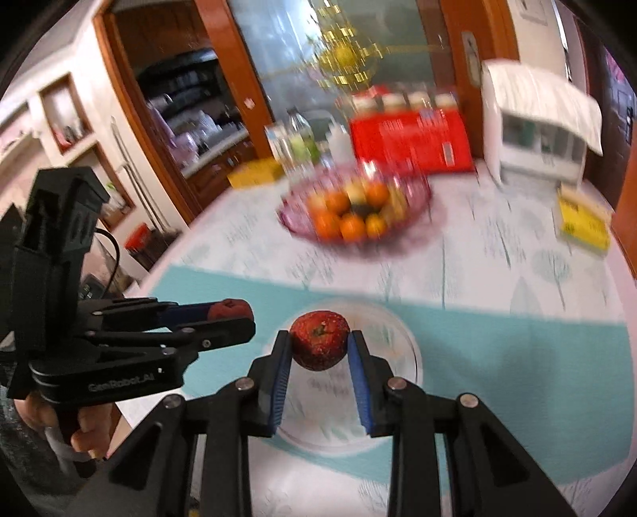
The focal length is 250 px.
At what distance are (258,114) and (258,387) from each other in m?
0.886

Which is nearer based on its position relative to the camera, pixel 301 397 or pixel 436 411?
pixel 436 411

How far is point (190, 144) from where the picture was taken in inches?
51.10

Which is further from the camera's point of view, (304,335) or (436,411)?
(304,335)

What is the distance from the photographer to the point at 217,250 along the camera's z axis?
1.720ft

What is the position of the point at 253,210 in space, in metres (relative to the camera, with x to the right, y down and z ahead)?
(-0.173, -0.167, 0.607)

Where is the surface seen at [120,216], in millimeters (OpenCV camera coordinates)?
(-1399, -399, 1250)

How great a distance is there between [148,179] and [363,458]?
1682 mm

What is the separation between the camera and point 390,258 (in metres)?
0.375

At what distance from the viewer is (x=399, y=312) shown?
307 mm

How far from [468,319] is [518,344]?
0.263ft

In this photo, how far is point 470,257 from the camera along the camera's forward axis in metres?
0.331

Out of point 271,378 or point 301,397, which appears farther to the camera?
point 301,397

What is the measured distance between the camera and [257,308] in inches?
14.81

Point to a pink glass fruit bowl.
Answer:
(413,199)

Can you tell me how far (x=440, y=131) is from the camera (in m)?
0.433

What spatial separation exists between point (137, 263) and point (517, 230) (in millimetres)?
1889

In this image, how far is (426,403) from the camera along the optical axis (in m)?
0.064
